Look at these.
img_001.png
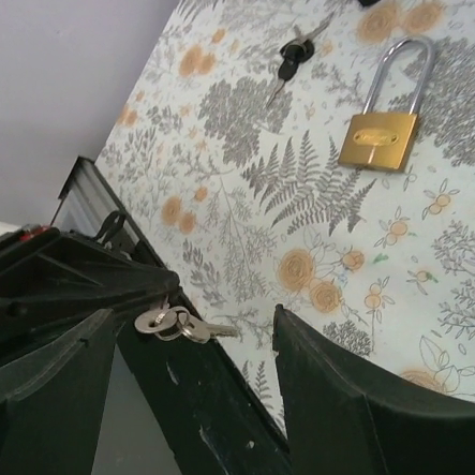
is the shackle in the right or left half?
right

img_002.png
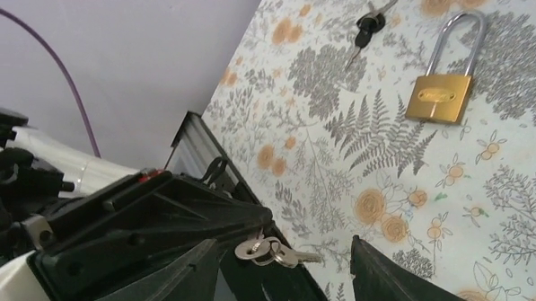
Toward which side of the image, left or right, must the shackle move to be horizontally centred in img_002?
left

